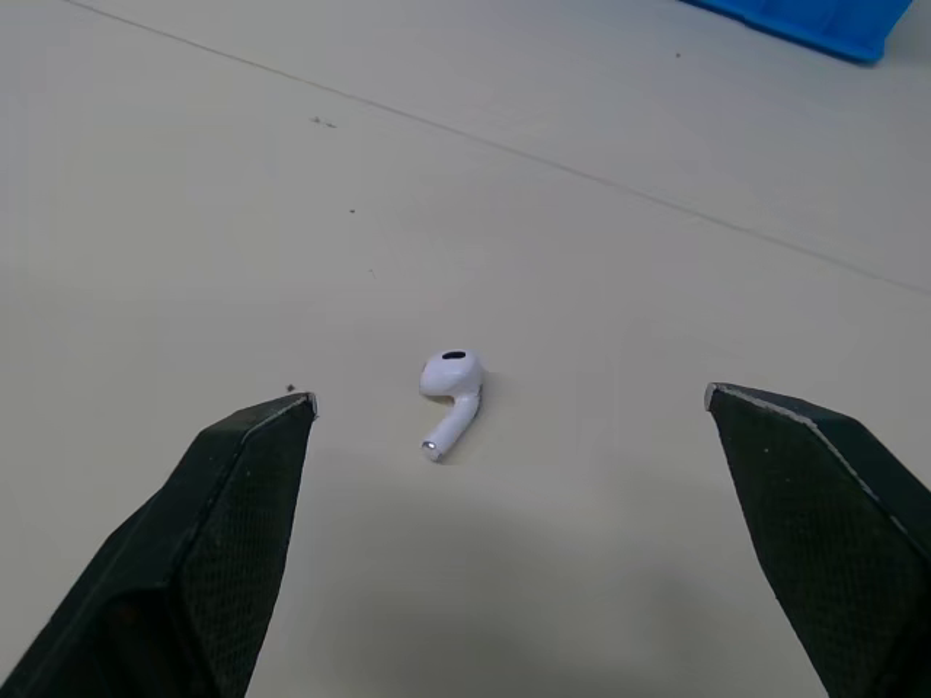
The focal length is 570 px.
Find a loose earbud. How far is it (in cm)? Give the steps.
Location: (451, 391)
Edge pixels: (451, 351), (451, 448)
Span in pixels = 448 - 351 = 97 px
Real span: about 2.7 cm
Depth = focal length * real span / span in pixels = 570 * 2.7 / 97 = 15.9 cm
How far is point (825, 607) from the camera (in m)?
0.070
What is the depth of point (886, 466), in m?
0.068
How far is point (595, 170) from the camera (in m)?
0.257
